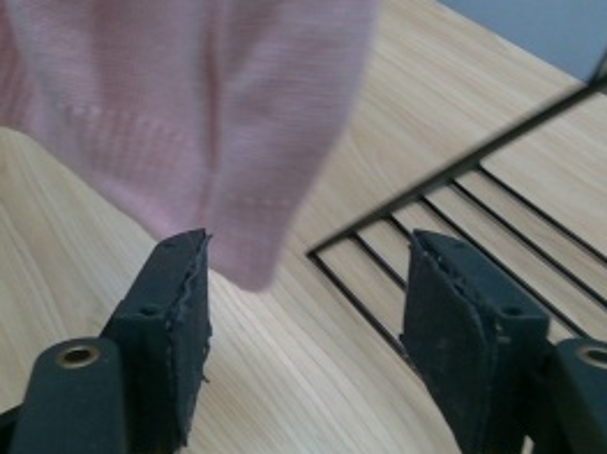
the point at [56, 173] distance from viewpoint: 32.8 centimetres.
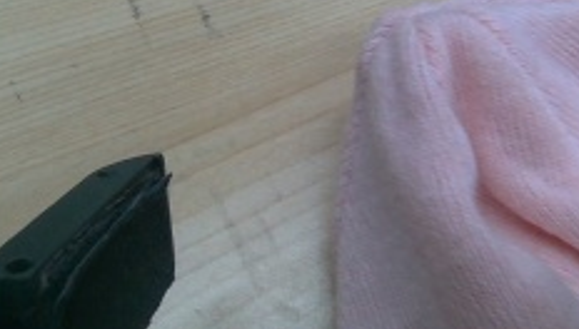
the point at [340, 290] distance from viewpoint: 14.2 centimetres.
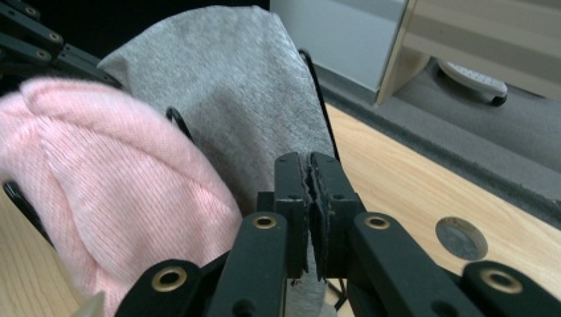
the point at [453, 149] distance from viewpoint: 124.9 centimetres.
